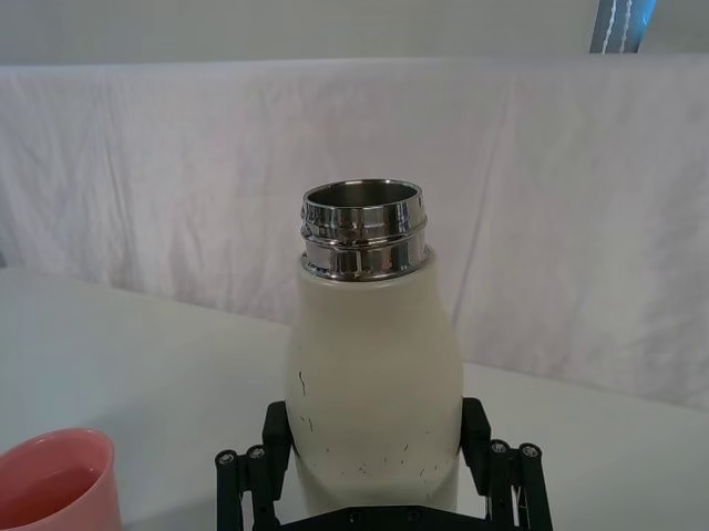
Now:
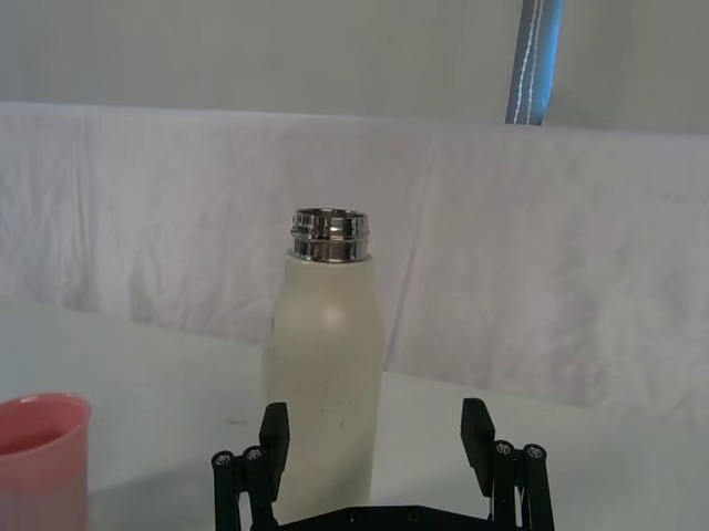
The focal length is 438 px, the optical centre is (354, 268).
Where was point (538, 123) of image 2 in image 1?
[635, 49]
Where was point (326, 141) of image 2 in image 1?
[372, 90]
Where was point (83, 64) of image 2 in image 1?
[105, 14]
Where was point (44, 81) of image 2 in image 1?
[69, 36]
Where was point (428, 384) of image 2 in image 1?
[497, 375]
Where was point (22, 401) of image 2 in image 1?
[38, 441]
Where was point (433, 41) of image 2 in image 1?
out of view
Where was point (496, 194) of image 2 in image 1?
[586, 148]
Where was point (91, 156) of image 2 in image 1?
[117, 122]
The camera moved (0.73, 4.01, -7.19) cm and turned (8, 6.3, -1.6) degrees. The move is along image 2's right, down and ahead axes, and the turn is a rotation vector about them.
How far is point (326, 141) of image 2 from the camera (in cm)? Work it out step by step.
Same point in image 1: (372, 90)
Lens distortion: small
With the camera's turn undone = (372, 90) rotated by (-8, -6.3, 1.6) degrees = (328, 158)
Shift in y = 158 - 141 = 17 px
Pixels from centre = 158 - 268 = -110 px
Depth = (focal length * move down - pixels from centre * move ahead) / shift = (438 * 4.01 - (-110) * (-7.19)) / 17 = (1756.38 - 790.9) / 17 = 965.48 / 17 = 56.8 cm
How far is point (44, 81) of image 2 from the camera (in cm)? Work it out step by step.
Same point in image 1: (69, 36)
Lens distortion: small
With the camera's turn undone = (69, 36) rotated by (-8, -6.3, 1.6) degrees = (23, 86)
Shift in x = 23 - 44 = -21 px
Pixels from centre = 23 - 354 = -331 px
Depth = (focal length * move right - pixels from centre * move ahead) / shift = (438 * 0.73 - (-331) * (-7.19)) / (-21) = (319.74 - 2379.89) / (-21) = -2060.15 / (-21) = 98.1 cm
